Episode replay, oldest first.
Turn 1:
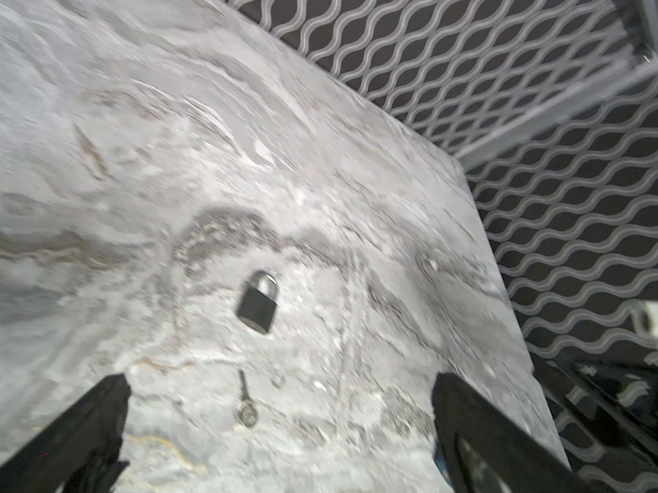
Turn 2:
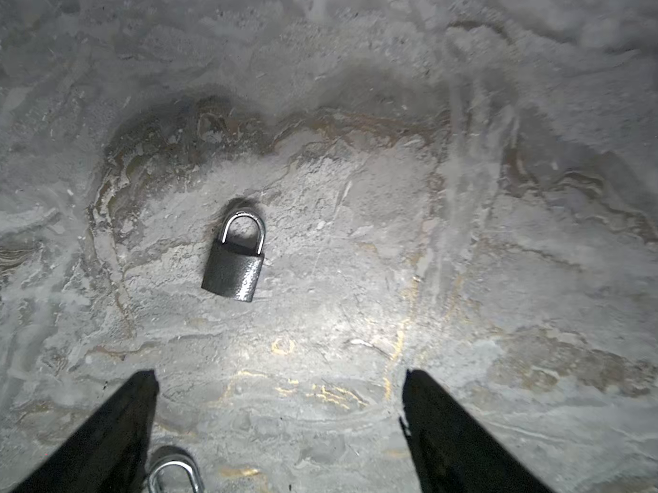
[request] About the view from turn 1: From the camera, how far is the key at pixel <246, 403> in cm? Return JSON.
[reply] {"result_cm": 25.9}
